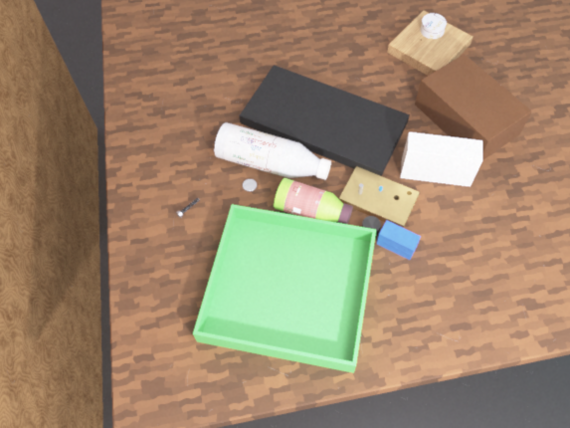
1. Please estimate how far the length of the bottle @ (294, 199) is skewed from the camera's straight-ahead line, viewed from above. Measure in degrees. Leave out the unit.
66
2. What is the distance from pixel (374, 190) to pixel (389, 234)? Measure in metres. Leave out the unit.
0.09
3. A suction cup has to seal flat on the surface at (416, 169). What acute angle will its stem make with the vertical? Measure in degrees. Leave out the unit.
90
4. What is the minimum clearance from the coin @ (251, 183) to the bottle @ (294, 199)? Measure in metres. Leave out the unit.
0.04
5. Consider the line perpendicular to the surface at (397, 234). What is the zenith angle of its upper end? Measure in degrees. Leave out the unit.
0
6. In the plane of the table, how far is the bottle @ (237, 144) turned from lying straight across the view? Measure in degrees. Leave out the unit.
20
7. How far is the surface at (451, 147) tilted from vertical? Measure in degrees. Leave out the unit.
90
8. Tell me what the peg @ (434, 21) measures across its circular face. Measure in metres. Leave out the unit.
0.04
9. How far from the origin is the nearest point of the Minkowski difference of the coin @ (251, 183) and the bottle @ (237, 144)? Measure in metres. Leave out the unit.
0.02
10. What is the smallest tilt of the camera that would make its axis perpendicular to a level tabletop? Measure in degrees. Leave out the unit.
29
